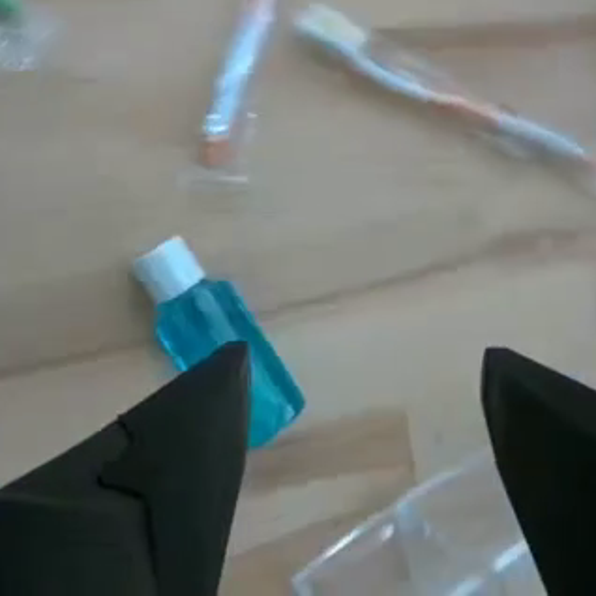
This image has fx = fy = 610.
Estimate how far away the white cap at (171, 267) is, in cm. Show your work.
Actual span ≈ 2.3 cm
Endpoints: (144, 286), (192, 254)
Apparent span = √((192 - 144)² + (286 - 254)²) = 58 px
Distance from the camera = focal length × actual span / apparent span = 610 × 2.3 / 58 = 24.2 cm
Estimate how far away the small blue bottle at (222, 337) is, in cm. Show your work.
Actual span ≈ 3.6 cm
Endpoints: (176, 367), (253, 318)
Apparent span = √((253 - 176)² + (367 - 318)²) = 91 px
Distance from the camera = focal length × actual span / apparent span = 610 × 3.6 / 91 = 24.1 cm
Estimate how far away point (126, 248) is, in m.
0.245
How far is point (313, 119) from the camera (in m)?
0.274
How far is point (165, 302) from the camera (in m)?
0.237
